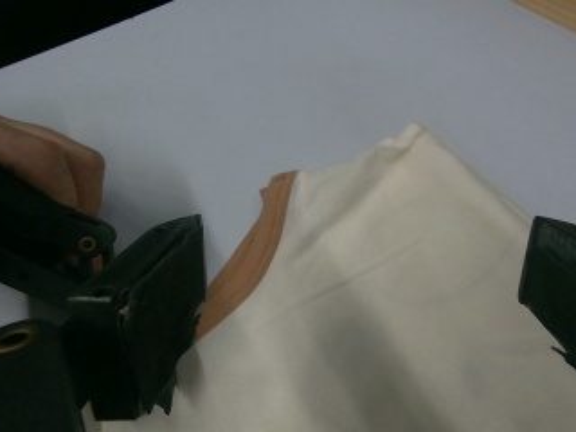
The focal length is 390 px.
Estimate how far from the lens point column 441, row 247 is. Spell it out. -> Seventeen centimetres
Do you think point column 207, row 137 or point column 468, row 337 is closer to the camera? -> Point column 468, row 337
How far from the camera would you say point column 447, row 33 is? Spell it out. -> Twenty-seven centimetres
What's the camera's distance to point column 387, row 366? Spell it out. -> Fifteen centimetres
